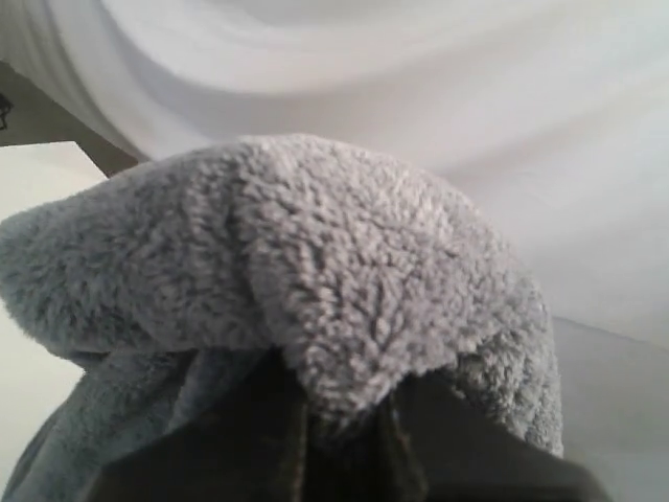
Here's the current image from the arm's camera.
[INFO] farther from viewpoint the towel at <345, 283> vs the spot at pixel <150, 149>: The spot at pixel <150, 149>.
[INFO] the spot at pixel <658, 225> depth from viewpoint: 81.4 cm.
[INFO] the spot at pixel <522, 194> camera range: 91.9 cm.
